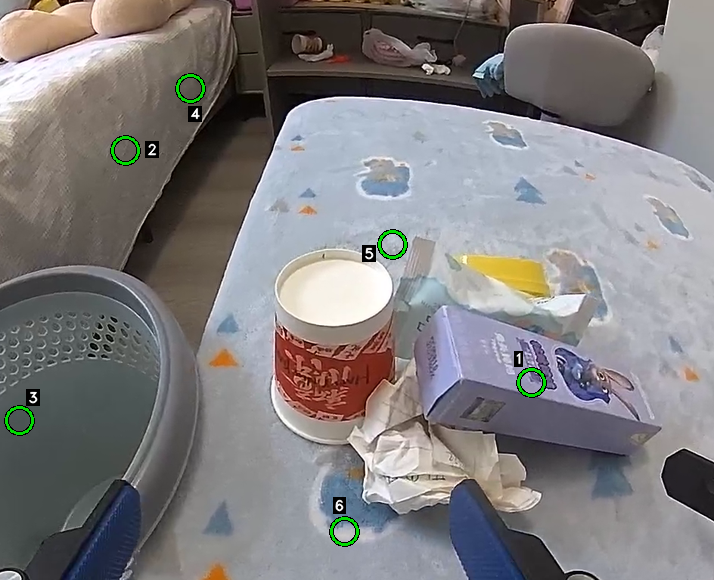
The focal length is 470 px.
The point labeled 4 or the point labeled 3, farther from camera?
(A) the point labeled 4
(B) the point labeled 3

A

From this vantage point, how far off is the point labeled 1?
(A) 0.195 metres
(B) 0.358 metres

A

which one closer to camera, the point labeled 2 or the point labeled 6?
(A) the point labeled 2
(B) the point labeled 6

B

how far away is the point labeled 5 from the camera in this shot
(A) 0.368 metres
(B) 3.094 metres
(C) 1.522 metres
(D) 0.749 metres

A

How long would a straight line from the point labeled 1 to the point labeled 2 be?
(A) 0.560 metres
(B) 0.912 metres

B

